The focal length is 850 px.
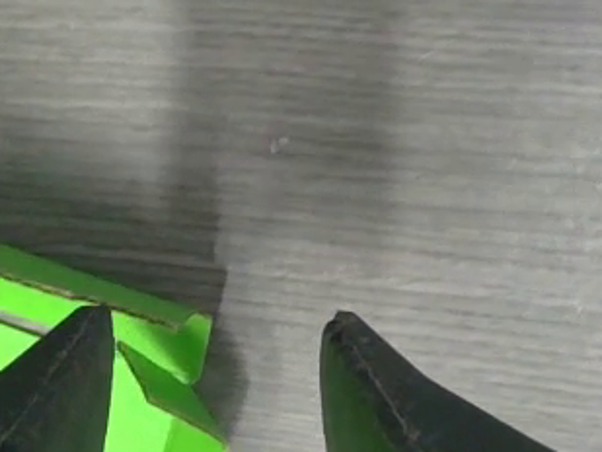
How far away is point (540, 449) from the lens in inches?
3.44

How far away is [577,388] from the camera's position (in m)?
0.19

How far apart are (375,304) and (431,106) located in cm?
4.6

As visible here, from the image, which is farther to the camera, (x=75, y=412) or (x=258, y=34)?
(x=258, y=34)

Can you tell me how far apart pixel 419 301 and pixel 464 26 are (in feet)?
0.20

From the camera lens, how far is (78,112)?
183 mm

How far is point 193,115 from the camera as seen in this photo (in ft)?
0.59

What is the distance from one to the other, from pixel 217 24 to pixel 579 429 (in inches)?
4.72

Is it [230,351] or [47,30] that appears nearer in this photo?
[47,30]

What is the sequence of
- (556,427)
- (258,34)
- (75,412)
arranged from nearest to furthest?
(75,412)
(258,34)
(556,427)

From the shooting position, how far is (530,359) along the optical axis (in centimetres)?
19.0

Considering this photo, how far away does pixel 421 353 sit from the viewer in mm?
193

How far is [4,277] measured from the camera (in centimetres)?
18.0

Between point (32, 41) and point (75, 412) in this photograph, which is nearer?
point (75, 412)

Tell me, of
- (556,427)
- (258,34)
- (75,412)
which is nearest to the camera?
(75,412)

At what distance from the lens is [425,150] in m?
0.18

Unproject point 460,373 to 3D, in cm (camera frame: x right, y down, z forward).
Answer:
(3.5, 3.3, 19.3)

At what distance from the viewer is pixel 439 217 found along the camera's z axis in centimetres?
18.1

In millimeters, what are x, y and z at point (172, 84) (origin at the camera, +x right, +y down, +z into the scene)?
(-28, -30, 178)

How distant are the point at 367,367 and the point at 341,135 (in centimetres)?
7.5

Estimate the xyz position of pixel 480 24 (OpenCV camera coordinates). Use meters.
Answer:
(0.034, -0.039, 0.166)

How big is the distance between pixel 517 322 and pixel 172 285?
0.08 metres

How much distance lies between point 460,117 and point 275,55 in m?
0.04
